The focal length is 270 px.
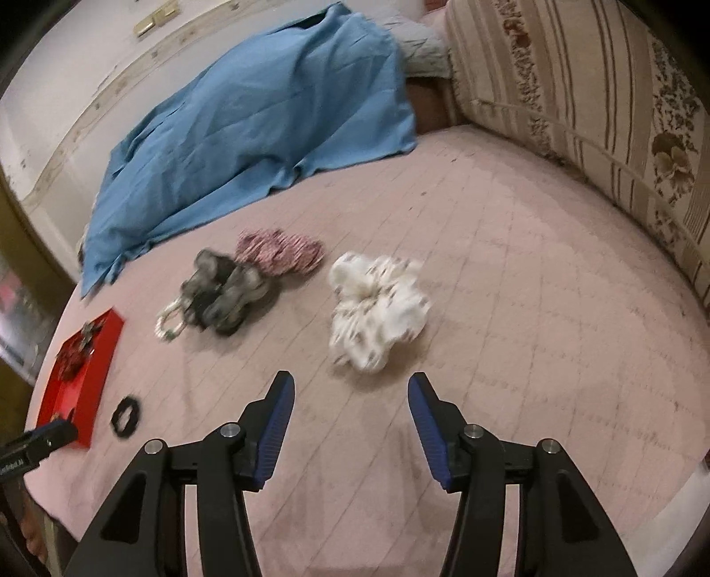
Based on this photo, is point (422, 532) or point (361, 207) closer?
point (422, 532)

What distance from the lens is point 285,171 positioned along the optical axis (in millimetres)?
487

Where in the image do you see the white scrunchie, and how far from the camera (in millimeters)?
(377, 307), 165 millimeters

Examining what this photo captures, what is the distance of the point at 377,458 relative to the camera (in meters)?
0.14

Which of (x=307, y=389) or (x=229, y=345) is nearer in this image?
(x=307, y=389)

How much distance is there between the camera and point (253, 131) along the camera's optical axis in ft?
1.40

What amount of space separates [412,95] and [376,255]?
0.45 metres

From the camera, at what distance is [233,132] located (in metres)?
0.42

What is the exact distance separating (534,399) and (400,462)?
8.9 cm

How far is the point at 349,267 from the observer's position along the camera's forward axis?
7.52 inches

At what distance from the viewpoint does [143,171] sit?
1.562 ft

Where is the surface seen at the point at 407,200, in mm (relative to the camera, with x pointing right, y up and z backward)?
(70, 129, -312)

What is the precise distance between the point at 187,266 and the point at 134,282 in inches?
7.64

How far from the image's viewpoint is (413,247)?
253 mm

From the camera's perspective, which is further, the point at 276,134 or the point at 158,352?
the point at 276,134

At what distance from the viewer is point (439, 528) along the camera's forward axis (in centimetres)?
10.3

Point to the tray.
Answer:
(95, 378)

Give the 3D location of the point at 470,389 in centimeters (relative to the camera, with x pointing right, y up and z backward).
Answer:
(7.4, -5.1, -15.0)

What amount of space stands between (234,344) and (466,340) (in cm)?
20.2
